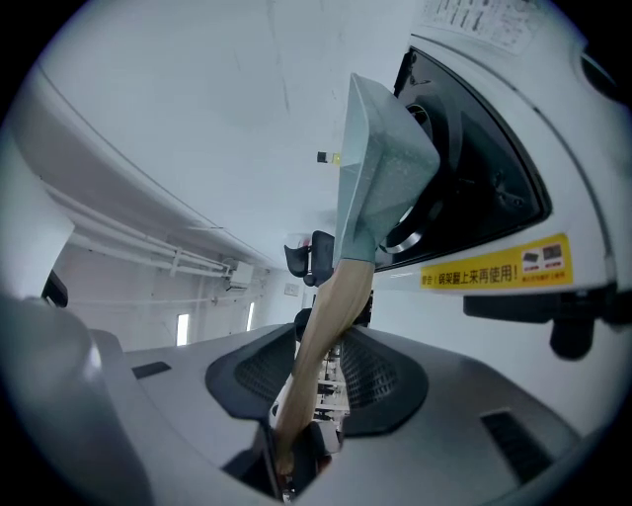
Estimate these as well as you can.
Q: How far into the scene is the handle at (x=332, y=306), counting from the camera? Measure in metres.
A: 0.098 metres.
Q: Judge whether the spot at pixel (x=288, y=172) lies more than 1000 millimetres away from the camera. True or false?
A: False.
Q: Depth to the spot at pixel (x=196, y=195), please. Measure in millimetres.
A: 894 millimetres.
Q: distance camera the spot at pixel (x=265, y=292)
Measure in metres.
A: 4.981 metres.
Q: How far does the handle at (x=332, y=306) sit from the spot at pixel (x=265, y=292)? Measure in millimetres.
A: 5410 millimetres.
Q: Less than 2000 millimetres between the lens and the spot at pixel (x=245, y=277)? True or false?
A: False.
